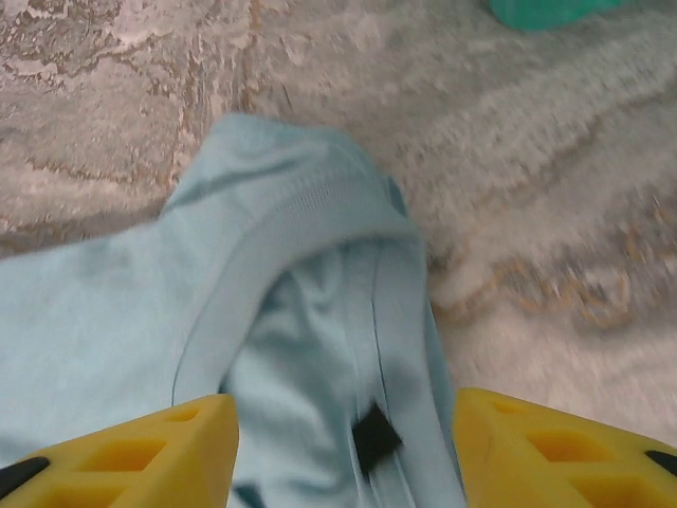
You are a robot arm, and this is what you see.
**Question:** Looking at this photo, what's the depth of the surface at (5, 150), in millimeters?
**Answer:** 195

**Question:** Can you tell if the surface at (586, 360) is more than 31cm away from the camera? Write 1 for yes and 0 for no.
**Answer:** 0

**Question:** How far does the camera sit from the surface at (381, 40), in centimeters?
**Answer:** 16

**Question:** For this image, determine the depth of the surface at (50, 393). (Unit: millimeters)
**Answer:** 156

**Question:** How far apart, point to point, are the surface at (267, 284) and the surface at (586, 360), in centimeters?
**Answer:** 12

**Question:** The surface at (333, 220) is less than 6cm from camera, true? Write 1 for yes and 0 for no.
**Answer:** 0

